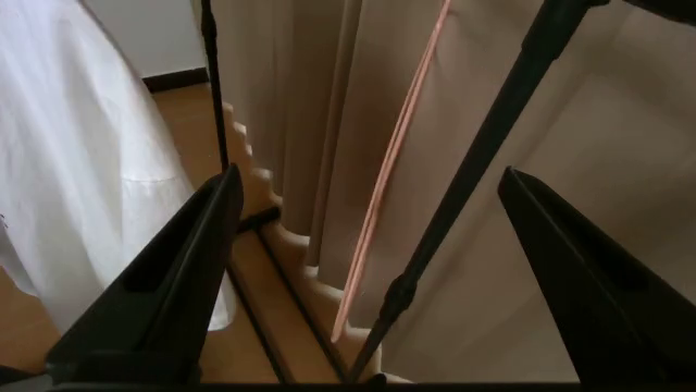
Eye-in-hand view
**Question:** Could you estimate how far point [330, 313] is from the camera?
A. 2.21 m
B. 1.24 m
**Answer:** B.

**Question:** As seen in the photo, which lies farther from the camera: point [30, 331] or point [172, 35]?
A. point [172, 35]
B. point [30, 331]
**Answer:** A.

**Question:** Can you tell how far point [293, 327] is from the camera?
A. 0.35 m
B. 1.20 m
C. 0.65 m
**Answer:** B.

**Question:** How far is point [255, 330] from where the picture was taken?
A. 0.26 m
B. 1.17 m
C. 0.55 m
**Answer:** B.

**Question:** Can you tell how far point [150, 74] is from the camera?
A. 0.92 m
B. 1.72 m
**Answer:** B.

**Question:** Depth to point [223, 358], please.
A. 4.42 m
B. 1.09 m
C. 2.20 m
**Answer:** B.

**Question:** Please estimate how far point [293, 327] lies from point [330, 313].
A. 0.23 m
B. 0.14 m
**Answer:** B.

